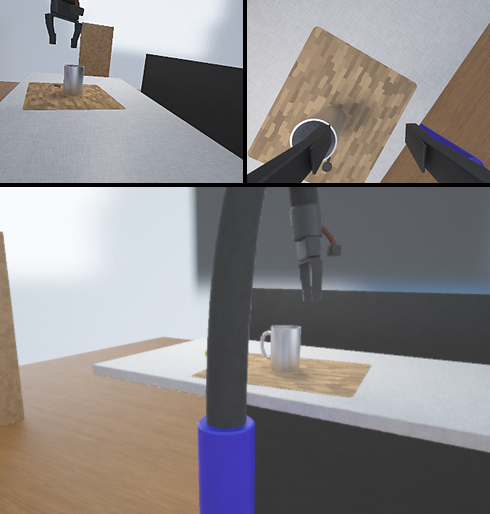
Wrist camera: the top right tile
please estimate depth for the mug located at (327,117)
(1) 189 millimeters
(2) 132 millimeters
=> 1
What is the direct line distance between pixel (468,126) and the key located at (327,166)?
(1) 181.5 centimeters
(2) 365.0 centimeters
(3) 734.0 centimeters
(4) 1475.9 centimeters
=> 1
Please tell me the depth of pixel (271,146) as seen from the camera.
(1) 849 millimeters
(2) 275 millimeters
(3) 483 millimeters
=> 2
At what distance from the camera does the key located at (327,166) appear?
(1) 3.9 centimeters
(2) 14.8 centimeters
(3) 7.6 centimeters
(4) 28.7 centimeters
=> 4
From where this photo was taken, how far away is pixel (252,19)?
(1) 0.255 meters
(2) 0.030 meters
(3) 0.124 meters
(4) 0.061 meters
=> 1
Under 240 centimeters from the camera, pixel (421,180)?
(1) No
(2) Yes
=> 2
